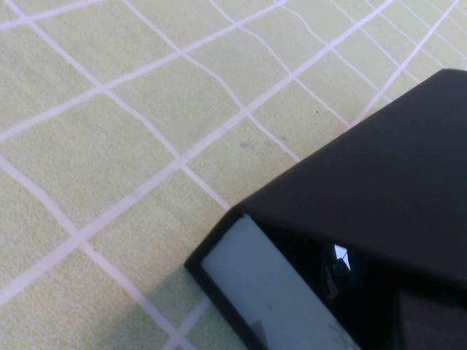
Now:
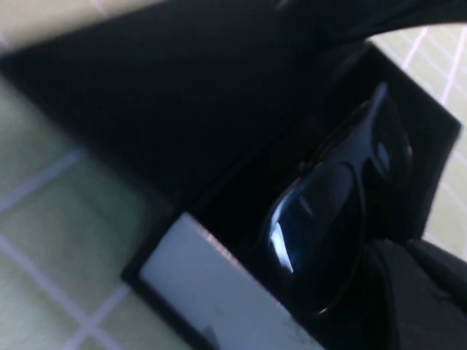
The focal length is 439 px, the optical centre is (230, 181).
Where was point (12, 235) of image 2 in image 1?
[107, 252]
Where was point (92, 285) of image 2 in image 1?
[177, 299]
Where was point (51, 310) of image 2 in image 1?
[143, 322]
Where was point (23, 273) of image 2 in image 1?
[118, 288]
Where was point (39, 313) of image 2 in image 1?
[133, 325]
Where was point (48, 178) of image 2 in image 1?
[135, 199]
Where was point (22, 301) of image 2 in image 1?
[118, 313]
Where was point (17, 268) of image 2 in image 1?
[112, 283]
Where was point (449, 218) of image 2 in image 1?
out of view
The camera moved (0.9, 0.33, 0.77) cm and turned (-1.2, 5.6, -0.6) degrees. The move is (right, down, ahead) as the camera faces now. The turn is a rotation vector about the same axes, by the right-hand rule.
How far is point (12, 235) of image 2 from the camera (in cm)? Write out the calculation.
In image 1: (107, 252)
Lens distortion: small
Without the rotation = (107, 252) rotated by (1.2, -5.6, 0.6) degrees = (59, 243)
Shift in x = 59 - 12 = 47 px
Pixels from centre = 59 - 230 = -171 px
Depth = (focal length · move right - pixels from centre · move ahead) / shift = (439 · 0.9 - (-171) · 0.77) / 47 = (395.1 - (-131.67)) / 47 = 526.77 / 47 = 11.2 cm
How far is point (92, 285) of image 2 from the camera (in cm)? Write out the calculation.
In image 1: (177, 299)
Lens distortion: small
Without the rotation = (177, 299) rotated by (1.2, -5.6, 0.6) degrees = (132, 290)
Shift in x = 132 - 92 = 40 px
Pixels from centre = 132 - 230 = -98 px
Depth = (focal length · move right - pixels from centre · move ahead) / shift = (439 · 0.9 - (-98) · 0.77) / 40 = (395.1 - (-75.46)) / 40 = 470.56 / 40 = 11.8 cm
